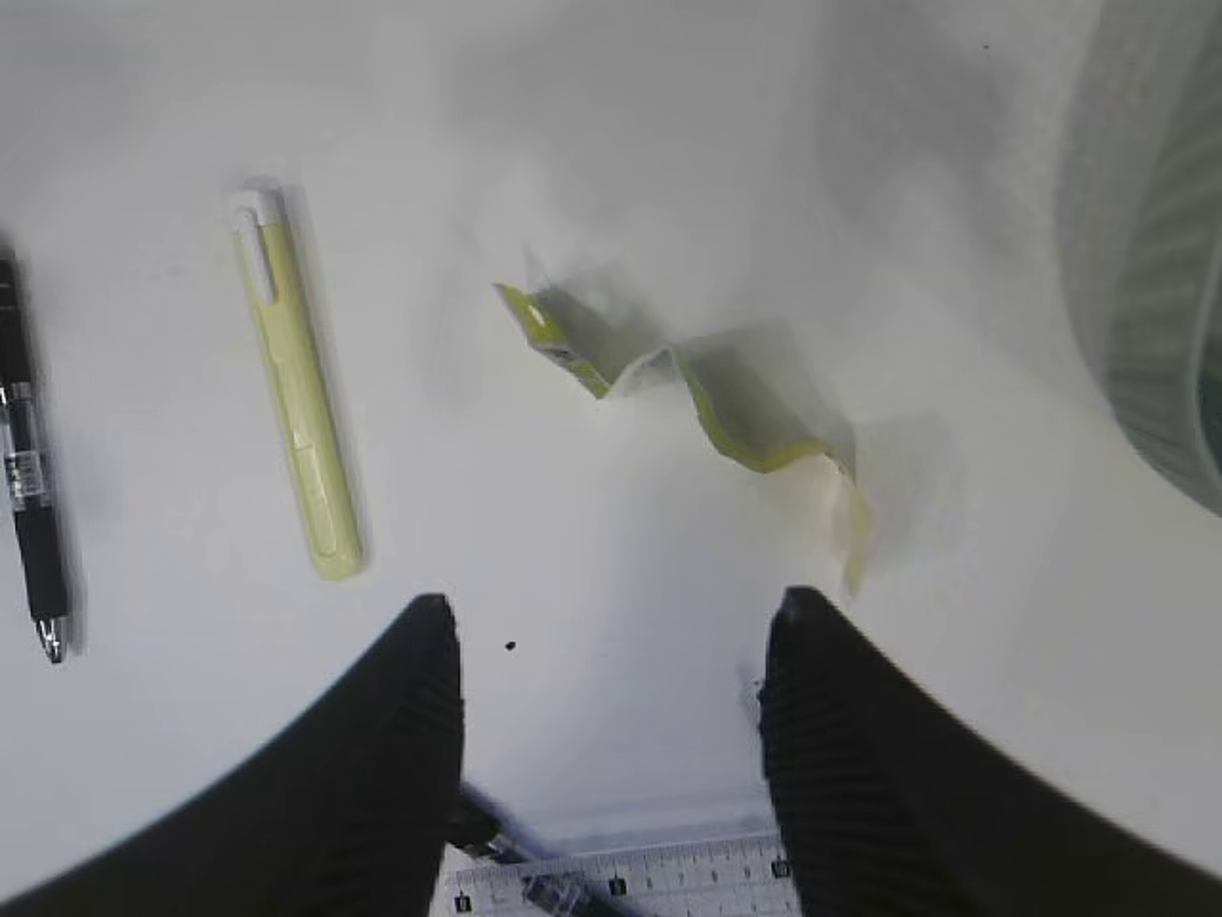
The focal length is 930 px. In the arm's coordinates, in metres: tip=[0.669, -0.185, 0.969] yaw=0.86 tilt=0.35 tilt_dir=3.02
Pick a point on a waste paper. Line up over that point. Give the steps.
Waste paper: at (688, 383)
Going straight down, the gripper lands at: (704, 433)
Error right in the picture: about -0.005 m
Error up in the picture: about 0.015 m
Picture right, in the arm's axes = (cos(yaw), sin(yaw)) = (cos(0.86), sin(0.86)) = (0.652, 0.758)
Picture up, in the arm's axes = (-sin(yaw), cos(yaw)) = (-0.758, 0.652)
Move = error right * picture right + error up * picture up = -0.005 * (0.652, 0.758) + 0.015 * (-0.758, 0.652) = (-0.015, 0.006) m
Goal = tip + move = (0.669, -0.185) + (-0.015, 0.006) = (0.654, -0.179) m
Distance to move = sqrt((-0.015)^2 + 0.006^2) = 0.016 m
Lined up before moving (within 0.02 m)? 0.016 < 0.02, so yes
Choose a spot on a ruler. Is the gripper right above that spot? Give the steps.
Ruler: at (631, 877)
Going straight down, the gripper lands at: (704, 433)
Error right in the picture: about -0.020 m
Error up in the picture: about -0.135 m
Picture right, in the arm's axes = (cos(yaw), sin(yaw)) = (cos(0.86), sin(0.86)) = (0.652, 0.758)
Picture up, in the arm's axes = (-sin(yaw), cos(yaw)) = (-0.758, 0.652)
Move = error right * picture right + error up * picture up = -0.020 * (0.652, 0.758) + (-0.135) * (-0.758, 0.652) = (0.089, -0.103) m
Goal = tip + move = (0.669, -0.185) + (0.089, -0.103) = (0.758, -0.288) m
Distance to move = sqrt(0.089^2 + (-0.103)^2) = 0.136 m
Lined up (within 0.02 m)? 0.136 >= 0.02, so no
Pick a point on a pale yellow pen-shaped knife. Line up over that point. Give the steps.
Pale yellow pen-shaped knife: at (296, 404)
Going straight down, the gripper lands at: (704, 433)
Error right in the picture: about -0.134 m
Error up in the picture: about 0.006 m
Picture right, in the arm's axes = (cos(yaw), sin(yaw)) = (cos(0.86), sin(0.86)) = (0.652, 0.758)
Picture up, in the arm's axes = (-sin(yaw), cos(yaw)) = (-0.758, 0.652)
Move = error right * picture right + error up * picture up = -0.134 * (0.652, 0.758) + 0.006 * (-0.758, 0.652) = (-0.092, -0.098) m
Goal = tip + move = (0.669, -0.185) + (-0.092, -0.098) = (0.577, -0.283) m
Distance to move = sqrt((-0.092)^2 + (-0.098)^2) = 0.134 m
Lined up before moving (within 0.02 m)? 0.134 >= 0.02, so no
